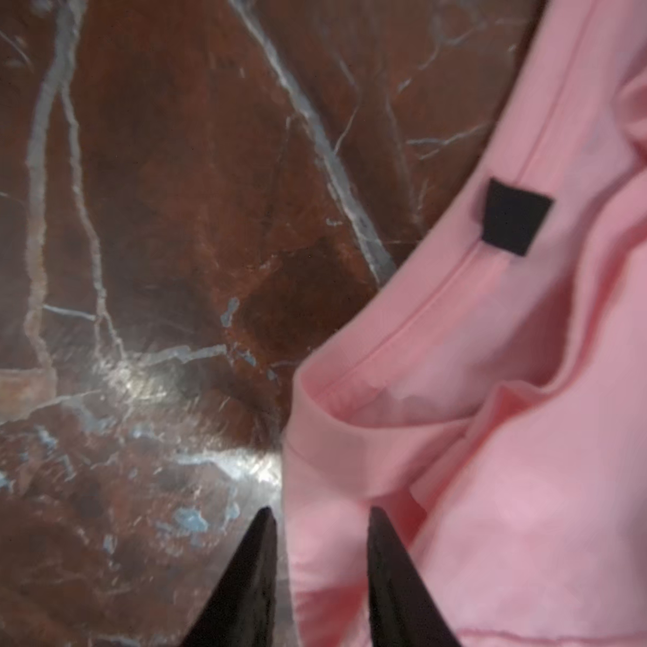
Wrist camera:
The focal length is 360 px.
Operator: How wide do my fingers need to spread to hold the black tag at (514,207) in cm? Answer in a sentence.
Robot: Edge to edge, the black tag at (514,207) spans 1.7 centimetres.
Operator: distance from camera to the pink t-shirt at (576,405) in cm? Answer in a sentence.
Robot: The z-distance from the camera to the pink t-shirt at (576,405) is 10.1 centimetres.
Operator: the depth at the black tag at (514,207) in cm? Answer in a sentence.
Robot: The range from the camera to the black tag at (514,207) is 9.8 centimetres.
